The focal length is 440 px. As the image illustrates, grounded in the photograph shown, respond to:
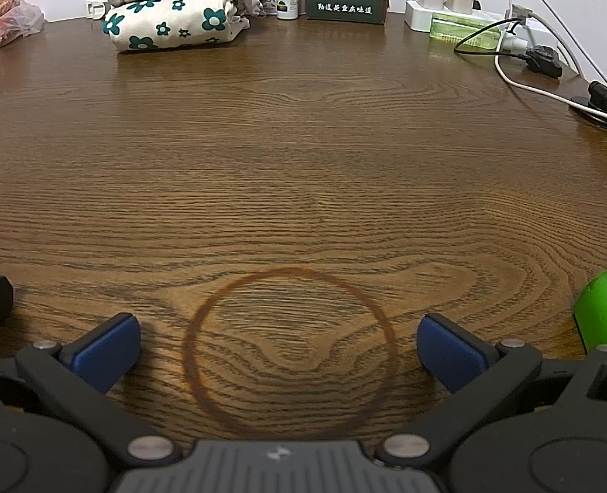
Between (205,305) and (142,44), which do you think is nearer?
(205,305)

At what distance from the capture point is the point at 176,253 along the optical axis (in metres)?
0.19

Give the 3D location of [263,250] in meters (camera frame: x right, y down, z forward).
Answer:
(-0.018, 0.002, 0.192)

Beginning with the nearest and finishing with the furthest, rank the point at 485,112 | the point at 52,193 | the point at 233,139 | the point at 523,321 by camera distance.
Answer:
1. the point at 523,321
2. the point at 52,193
3. the point at 233,139
4. the point at 485,112

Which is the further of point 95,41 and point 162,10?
point 95,41

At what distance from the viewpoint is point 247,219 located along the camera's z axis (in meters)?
0.21

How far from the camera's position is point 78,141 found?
26.2cm

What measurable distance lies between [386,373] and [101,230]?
14.7cm

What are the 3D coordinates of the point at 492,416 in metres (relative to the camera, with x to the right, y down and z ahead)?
(0.033, 0.030, 0.068)

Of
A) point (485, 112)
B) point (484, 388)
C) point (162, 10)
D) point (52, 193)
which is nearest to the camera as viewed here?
point (484, 388)

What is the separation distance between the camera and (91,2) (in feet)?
1.79

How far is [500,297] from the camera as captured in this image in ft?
0.57

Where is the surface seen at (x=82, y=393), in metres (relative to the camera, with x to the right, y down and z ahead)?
(-0.040, 0.027, 0.069)

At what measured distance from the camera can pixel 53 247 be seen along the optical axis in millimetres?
188

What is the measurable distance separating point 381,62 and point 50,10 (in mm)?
582

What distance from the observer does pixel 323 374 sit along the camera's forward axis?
5.78 inches

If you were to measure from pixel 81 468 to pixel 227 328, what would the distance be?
11.2cm

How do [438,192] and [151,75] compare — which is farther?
[151,75]

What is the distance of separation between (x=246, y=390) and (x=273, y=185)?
120 mm

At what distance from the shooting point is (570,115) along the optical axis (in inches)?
12.91

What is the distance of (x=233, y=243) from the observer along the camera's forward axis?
7.65 inches

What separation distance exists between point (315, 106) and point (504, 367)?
0.26 metres

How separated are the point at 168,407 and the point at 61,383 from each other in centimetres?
7.0
